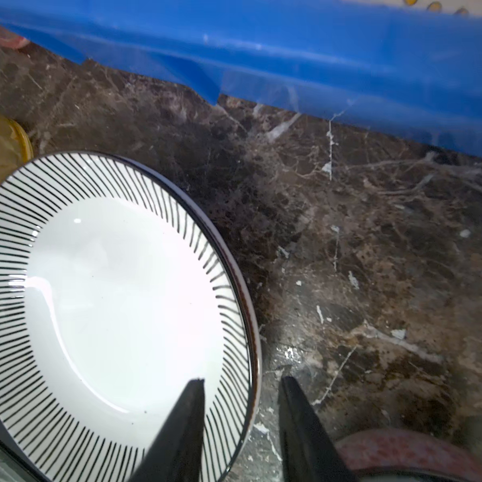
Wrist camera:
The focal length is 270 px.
Operator: Coming at the marble from the side opposite the gripper: is that from the left or right in the image?
Robot: right
Operator: Gripper yanks the marble sideways, camera view: which way does it go, left or right?
Robot: left
Operator: Moving the black-striped plate at [107, 298] which way, left or right, would make it more off-centre in the picture?
Robot: left
Operator: If only the right half of the picture were blacked out, would the black-striped plate at [107, 298] be mostly blacked out too?
Robot: no
